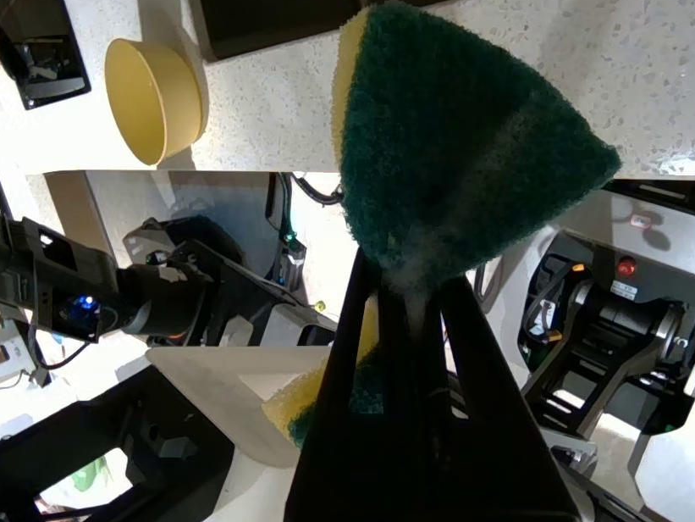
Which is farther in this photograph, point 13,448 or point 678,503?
point 678,503

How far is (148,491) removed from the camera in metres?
0.261

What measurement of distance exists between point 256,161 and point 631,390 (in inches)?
37.56

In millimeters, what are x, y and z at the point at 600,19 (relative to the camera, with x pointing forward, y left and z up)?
(256, -119, 113)

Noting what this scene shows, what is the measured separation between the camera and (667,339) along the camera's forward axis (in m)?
0.949

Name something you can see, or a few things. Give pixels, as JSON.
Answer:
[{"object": "yellow bowl", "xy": [153, 99]}]

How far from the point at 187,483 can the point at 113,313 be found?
0.357m

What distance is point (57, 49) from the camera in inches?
41.84

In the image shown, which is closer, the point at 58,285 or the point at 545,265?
the point at 58,285

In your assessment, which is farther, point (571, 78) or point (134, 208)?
point (134, 208)

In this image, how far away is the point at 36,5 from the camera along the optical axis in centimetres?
100.9

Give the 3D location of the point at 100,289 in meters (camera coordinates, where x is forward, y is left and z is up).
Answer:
(0.559, 0.255, -0.029)

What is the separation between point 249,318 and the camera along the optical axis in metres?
0.634

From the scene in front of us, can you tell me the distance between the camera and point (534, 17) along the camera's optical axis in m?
0.277

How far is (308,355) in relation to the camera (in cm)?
44.7

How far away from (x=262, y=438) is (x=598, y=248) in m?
0.806

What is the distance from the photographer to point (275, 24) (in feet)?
1.814

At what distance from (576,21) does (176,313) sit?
0.528m
